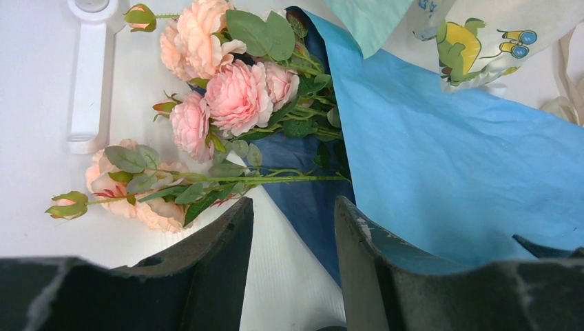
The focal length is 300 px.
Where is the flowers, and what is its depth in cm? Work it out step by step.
Location: (228, 96)
Endpoints: (227, 64), (249, 128)
Size in the image = sqrt((249 - 227)**2 + (128 - 64)**2) = 68 px
Real size ~ 6.4 cm
Distance from the camera = focal length * real size / size in the image = 300 * 6.4 / 68 = 28.2 cm
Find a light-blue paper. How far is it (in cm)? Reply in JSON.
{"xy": [454, 145], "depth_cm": 36.5}
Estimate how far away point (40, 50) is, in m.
0.36
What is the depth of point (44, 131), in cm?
34.0
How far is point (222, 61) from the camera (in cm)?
28.5
